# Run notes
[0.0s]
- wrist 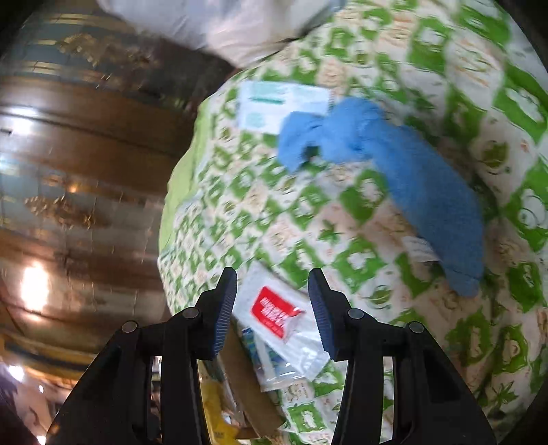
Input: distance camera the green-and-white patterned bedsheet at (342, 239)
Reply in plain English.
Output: Close to 7.0 inches.
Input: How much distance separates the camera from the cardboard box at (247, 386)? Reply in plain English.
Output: Somewhere near 7.6 inches.
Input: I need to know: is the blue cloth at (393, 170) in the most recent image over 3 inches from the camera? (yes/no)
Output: Yes.
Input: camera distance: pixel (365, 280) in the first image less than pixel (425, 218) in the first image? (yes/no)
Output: No.
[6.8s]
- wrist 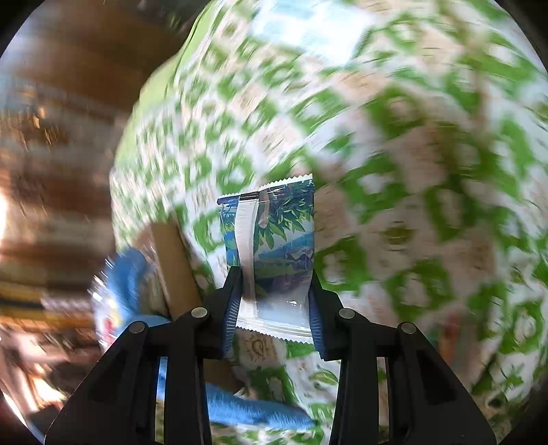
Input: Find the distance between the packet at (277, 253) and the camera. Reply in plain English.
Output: Its depth is about 4.2 inches.
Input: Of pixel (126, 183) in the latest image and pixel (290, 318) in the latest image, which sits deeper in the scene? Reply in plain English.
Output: That's pixel (126, 183) in the latest image.
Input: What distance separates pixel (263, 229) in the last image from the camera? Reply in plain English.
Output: Looks like 4.3 inches.
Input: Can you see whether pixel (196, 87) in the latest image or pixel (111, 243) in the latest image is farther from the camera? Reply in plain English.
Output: I'd go with pixel (111, 243) in the latest image.
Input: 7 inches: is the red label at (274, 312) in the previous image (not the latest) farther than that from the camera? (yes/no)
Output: Yes.
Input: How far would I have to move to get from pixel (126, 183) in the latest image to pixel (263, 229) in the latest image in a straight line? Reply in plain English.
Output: Looks like 12.7 inches.
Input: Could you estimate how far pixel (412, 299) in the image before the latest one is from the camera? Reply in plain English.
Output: Somewhere near 4.9 inches.
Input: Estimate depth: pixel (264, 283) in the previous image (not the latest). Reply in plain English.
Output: I'd estimate 9.1 inches.
